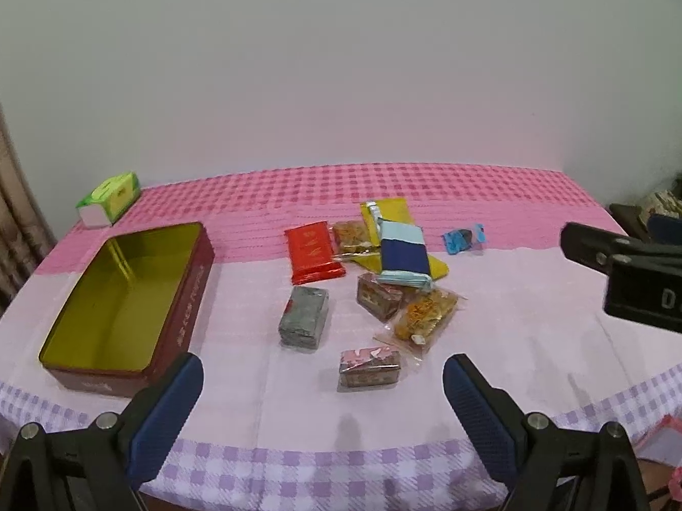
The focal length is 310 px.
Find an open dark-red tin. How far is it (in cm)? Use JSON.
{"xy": [184, 310], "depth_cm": 30.5}
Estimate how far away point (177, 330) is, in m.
0.28
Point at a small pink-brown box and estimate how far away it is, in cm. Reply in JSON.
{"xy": [369, 366], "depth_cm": 23.9}
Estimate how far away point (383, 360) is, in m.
0.24
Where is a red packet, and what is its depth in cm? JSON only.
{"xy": [313, 251], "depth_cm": 38.8}
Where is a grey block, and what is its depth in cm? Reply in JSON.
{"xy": [305, 323], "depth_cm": 28.5}
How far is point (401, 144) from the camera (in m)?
0.58
